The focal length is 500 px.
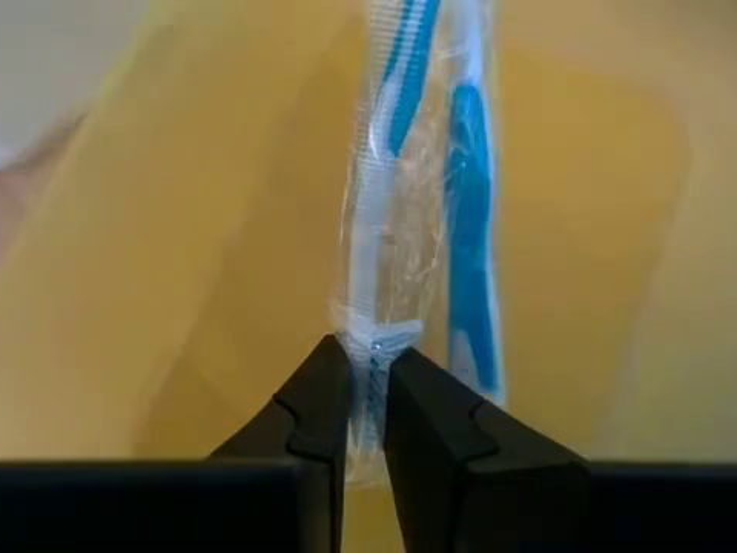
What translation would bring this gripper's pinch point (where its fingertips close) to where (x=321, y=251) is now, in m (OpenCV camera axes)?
(-0.013, -0.025, 0.027)

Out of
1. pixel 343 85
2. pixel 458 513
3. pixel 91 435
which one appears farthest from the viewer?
pixel 343 85

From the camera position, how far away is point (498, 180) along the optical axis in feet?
0.462

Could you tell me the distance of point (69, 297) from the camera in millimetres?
133

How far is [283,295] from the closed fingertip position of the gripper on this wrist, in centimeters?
3.6

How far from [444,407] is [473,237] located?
66mm

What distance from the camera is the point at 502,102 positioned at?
0.146 meters

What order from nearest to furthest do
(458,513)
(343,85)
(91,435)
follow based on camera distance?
(458,513) < (91,435) < (343,85)

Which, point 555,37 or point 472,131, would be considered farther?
point 555,37

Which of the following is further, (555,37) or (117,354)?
(555,37)

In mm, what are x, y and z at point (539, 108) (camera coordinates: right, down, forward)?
(48, -48, 146)

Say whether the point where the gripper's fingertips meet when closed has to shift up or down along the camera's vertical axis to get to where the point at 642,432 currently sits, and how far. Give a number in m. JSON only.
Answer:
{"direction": "down", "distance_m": 0.021}

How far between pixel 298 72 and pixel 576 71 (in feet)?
0.263

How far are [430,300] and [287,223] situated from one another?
4.4 centimetres

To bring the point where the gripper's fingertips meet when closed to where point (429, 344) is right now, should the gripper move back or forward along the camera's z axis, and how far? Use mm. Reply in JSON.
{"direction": "forward", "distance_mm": 22}

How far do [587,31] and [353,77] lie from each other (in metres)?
0.069

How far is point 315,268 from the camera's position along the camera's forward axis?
0.136 m

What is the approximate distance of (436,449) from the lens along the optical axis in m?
0.070

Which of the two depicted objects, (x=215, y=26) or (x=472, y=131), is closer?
(x=472, y=131)

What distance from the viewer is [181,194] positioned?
139 mm

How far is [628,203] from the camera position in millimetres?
142

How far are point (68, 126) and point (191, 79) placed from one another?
0.132 ft

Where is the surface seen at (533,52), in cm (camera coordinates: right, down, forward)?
(4.8, -6.5, 14.9)

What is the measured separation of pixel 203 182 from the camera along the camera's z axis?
0.140m

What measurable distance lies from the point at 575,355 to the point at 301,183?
0.281ft

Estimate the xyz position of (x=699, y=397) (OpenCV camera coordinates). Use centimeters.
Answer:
(8.2, 3.0, 13.3)

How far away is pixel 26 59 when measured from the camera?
0.480 feet
